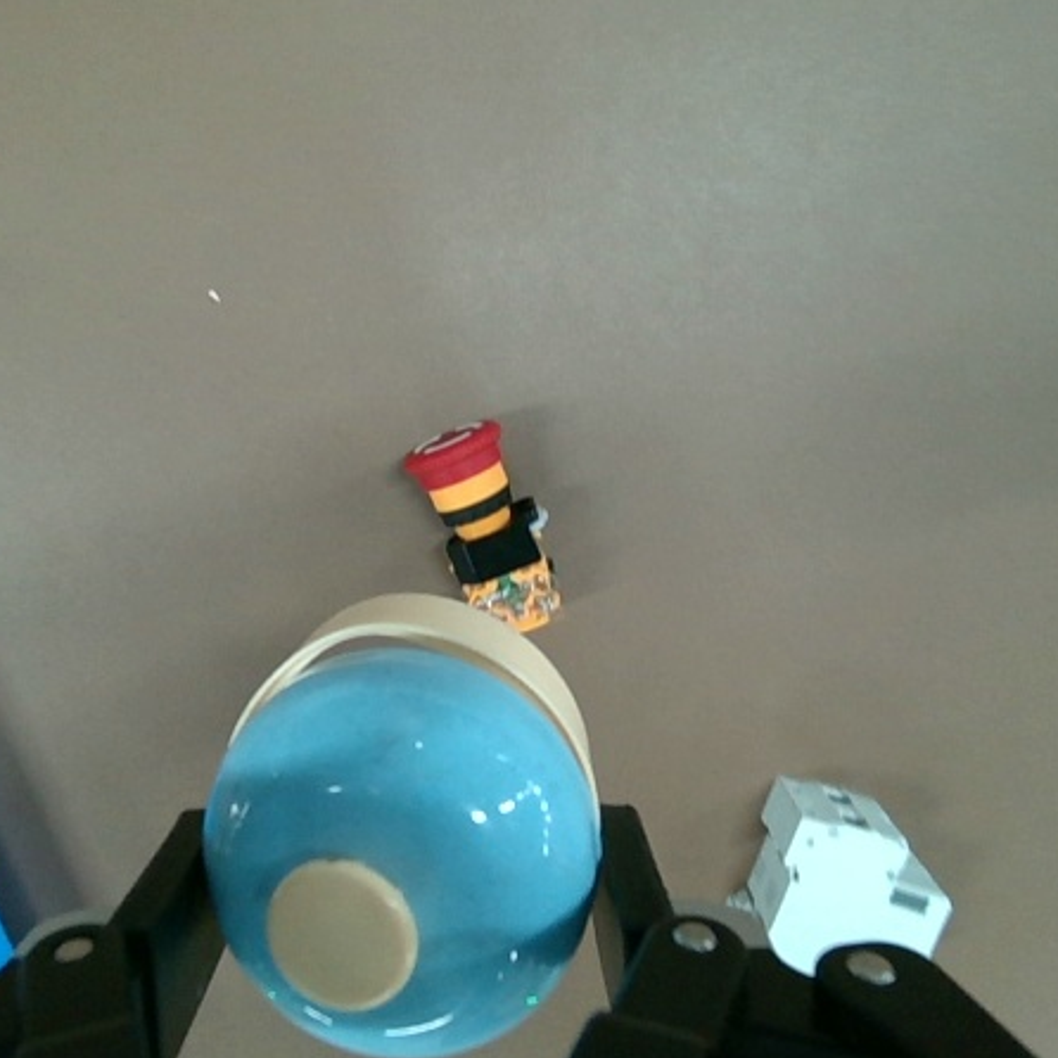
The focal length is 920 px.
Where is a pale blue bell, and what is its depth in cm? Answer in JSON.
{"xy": [406, 867], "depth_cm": 11.9}
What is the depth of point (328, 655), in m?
0.147
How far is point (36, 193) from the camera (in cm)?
34.7
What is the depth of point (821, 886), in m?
0.344
